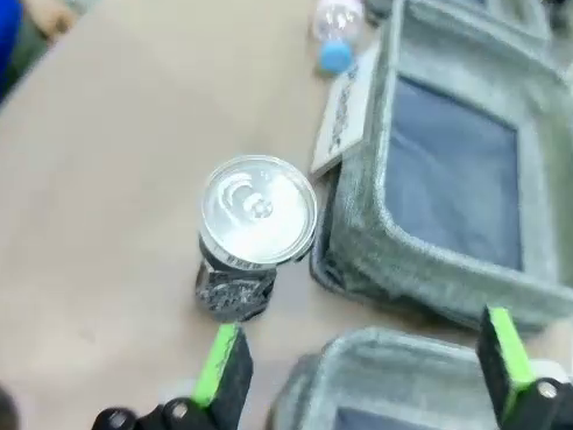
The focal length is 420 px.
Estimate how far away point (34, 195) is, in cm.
30.5
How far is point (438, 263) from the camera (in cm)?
23.4
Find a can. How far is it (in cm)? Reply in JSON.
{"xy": [259, 205], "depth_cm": 19.1}
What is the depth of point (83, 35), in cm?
39.6
